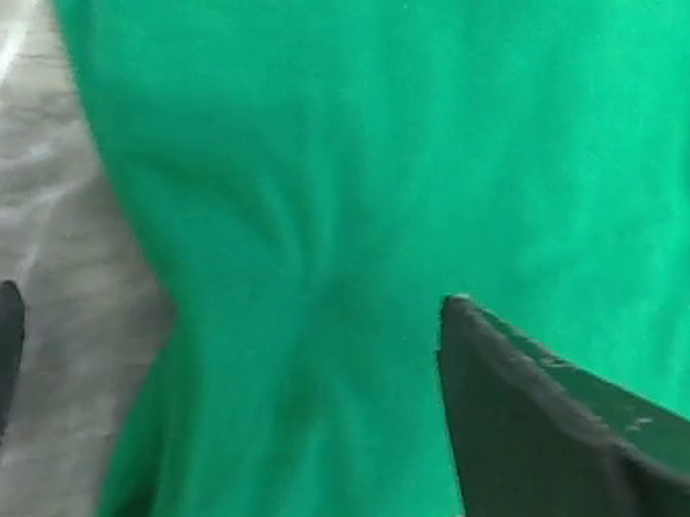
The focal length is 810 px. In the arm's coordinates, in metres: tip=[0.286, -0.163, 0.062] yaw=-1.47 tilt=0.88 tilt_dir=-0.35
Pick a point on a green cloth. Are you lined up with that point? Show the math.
Green cloth: at (421, 15)
Spot straight below the gripper: (190, 292)
Offset right in the picture ≈ 0.057 m
Offset up in the picture ≈ 0.061 m
Picture right, in the arm's axes = (cos(yaw), sin(yaw)) = (cos(-1.47), sin(-1.47)) = (0.101, -0.995)
Picture up, in the arm's axes = (-sin(yaw), cos(yaw)) = (0.995, 0.101)
Move = offset right × picture right + offset up × picture up = 0.057 × (0.101, -0.995) + 0.061 × (0.995, 0.101) = (0.066, -0.051) m
Target = tip + move = (0.286, -0.163) + (0.066, -0.051) = (0.352, -0.214) m
Length of the move = √(0.066² + (-0.051)²) = 0.083 m
Lined up (within 0.02 m)? 0.083 ≥ 0.02, so no
